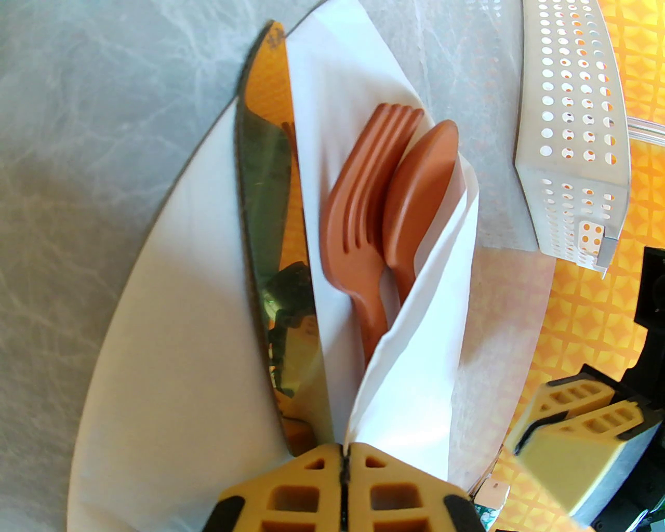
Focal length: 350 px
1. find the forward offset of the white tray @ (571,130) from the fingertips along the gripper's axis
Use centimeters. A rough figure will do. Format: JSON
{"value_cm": 13}
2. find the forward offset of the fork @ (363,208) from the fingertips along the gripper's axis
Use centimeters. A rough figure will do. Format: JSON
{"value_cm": 2}
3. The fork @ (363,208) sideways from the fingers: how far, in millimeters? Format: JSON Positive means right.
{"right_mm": 13}
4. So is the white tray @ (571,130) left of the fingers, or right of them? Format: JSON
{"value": "right"}
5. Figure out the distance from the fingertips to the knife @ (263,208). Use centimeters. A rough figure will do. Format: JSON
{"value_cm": 7}
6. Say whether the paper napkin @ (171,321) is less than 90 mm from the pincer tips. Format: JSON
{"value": true}
